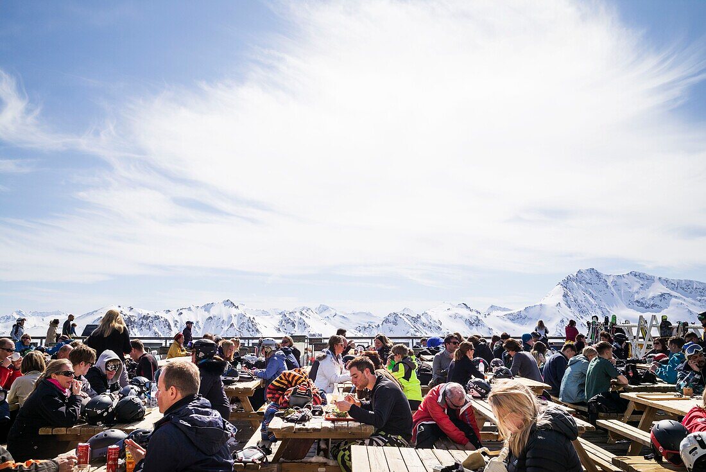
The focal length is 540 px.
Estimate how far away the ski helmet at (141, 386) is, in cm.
725.0
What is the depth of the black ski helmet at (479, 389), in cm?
768.8
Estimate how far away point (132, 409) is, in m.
5.63
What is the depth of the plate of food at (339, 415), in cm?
553.9
